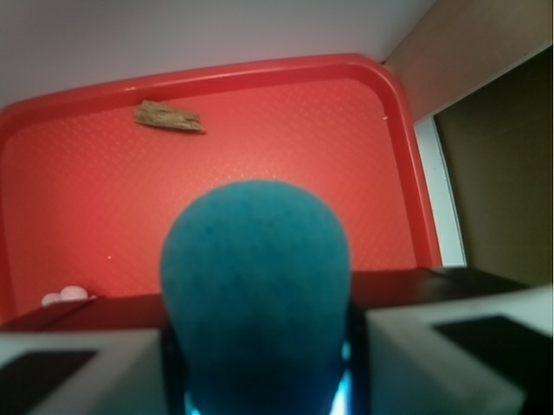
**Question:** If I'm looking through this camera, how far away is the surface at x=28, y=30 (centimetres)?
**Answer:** ~17.0cm.

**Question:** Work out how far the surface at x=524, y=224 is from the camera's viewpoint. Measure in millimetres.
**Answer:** ~217mm.

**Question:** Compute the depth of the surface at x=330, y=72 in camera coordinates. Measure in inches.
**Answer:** ~10.7in.

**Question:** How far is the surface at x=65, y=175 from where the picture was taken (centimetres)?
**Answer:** ~24.6cm.

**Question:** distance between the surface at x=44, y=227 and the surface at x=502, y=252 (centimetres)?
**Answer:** ~41.0cm.

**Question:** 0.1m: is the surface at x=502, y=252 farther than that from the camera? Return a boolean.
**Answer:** True

